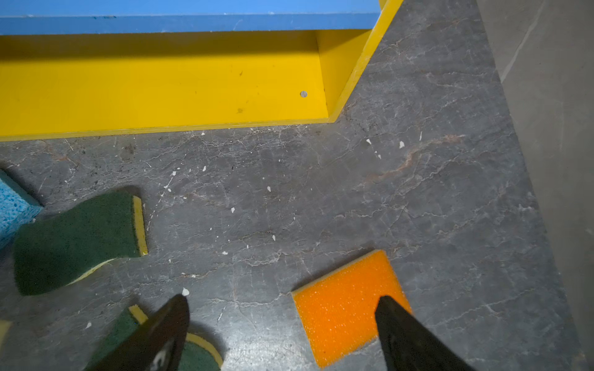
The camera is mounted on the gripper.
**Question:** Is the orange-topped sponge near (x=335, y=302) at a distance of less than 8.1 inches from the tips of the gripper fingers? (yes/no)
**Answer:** yes

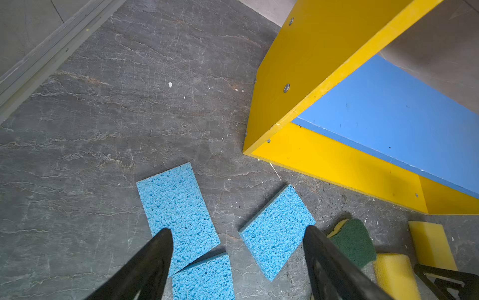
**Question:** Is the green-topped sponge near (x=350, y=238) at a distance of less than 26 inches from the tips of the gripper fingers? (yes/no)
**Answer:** yes

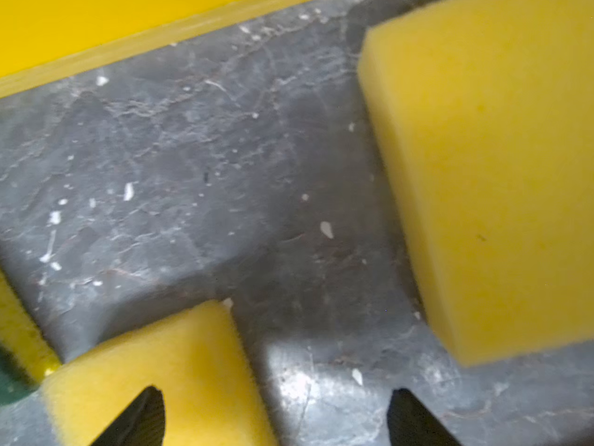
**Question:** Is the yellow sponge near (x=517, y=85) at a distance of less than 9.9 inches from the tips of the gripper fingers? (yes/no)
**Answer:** yes

